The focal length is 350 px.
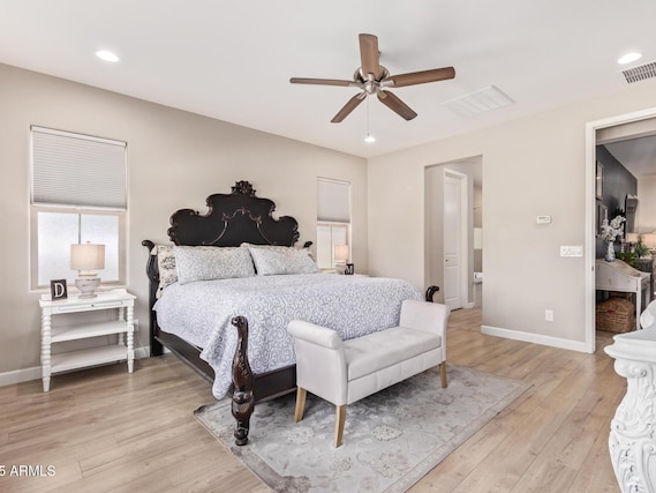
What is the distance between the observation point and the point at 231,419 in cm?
244

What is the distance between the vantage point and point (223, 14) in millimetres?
2428

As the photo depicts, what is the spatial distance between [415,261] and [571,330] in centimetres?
228

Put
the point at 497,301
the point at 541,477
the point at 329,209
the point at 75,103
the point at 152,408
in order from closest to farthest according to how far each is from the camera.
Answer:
the point at 541,477 < the point at 152,408 < the point at 75,103 < the point at 497,301 < the point at 329,209

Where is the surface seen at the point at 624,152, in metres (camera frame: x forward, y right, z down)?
(5.70, 5.02, -1.58)

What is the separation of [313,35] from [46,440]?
3248 millimetres

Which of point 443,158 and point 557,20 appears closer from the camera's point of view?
point 557,20

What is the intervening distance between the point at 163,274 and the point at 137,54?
203 cm

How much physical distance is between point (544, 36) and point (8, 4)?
12.3ft

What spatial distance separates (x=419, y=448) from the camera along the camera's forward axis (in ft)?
6.70

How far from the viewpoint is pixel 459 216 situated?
21.4 ft

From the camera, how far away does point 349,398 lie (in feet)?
7.02

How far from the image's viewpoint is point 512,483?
1.73 meters

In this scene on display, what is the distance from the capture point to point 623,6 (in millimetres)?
2223

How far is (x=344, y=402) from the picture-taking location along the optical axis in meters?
2.10

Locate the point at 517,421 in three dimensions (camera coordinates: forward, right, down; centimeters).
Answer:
(233, 129, 119)

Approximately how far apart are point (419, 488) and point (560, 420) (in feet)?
4.21

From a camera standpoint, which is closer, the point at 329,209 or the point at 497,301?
the point at 497,301

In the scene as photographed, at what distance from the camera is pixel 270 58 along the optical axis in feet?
9.75

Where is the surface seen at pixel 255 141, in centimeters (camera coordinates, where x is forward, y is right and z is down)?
(480, -98, -143)

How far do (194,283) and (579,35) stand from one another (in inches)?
151

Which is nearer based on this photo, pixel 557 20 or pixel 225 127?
pixel 557 20

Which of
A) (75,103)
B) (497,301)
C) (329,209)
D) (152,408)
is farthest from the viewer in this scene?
(329,209)
